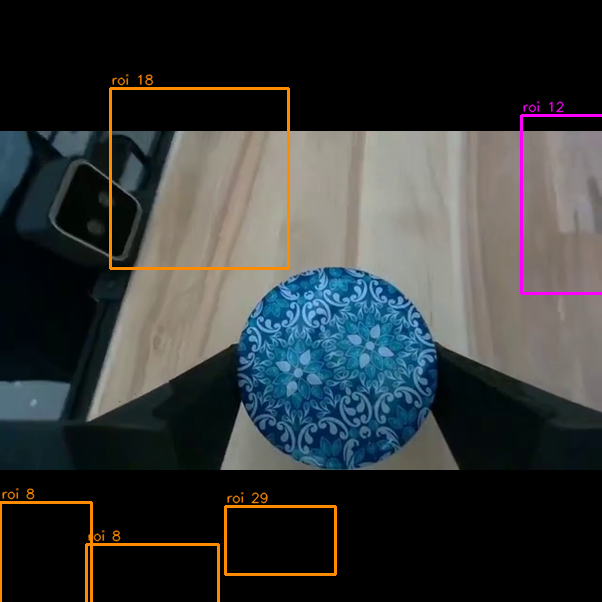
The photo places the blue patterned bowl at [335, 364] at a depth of 9 cm.
